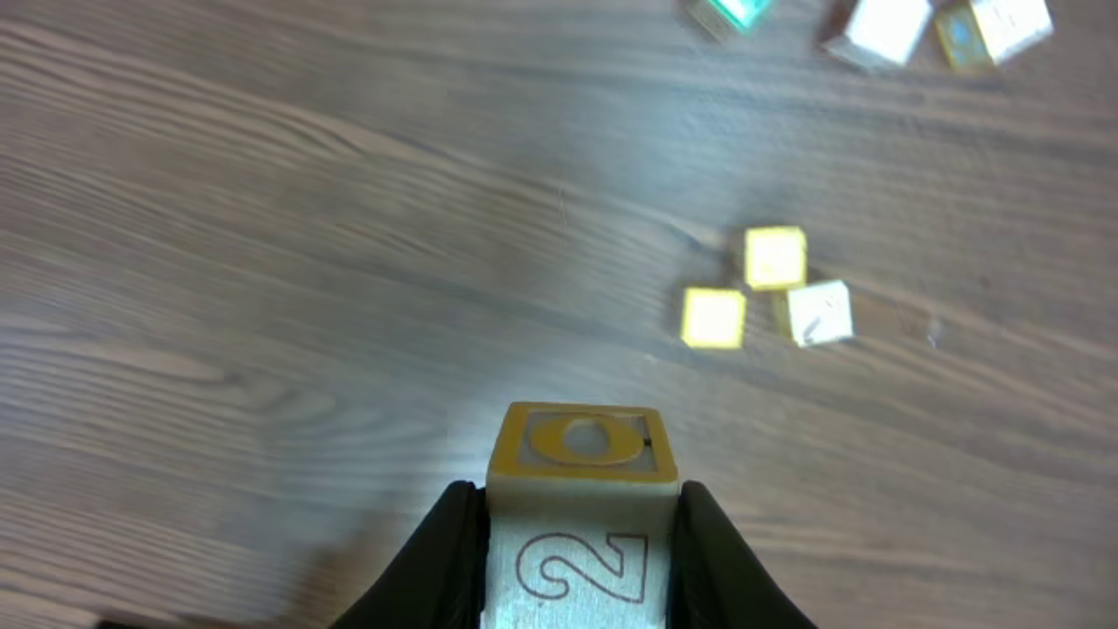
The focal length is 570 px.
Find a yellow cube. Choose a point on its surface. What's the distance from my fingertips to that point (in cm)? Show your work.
Where the fingertips would meet: at (554, 516), depth ~ 9.5 cm
Yellow cube: at (711, 331), depth ~ 30.8 cm
Ahead = object depth - fingertip depth = 30.8 - 9.5 = 21.3 cm
Right of the fingertips ~ 8.3 cm
Down from the fingertips ~ -2.5 cm
Straight-line distance = sqrt(ahead**2 + right**2 + down**2) = sqrt(21.3**2 + 8.3**2 + (-2.5)**2) = 23.0 cm
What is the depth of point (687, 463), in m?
0.362
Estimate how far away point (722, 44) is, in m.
0.301
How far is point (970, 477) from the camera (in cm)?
36.6
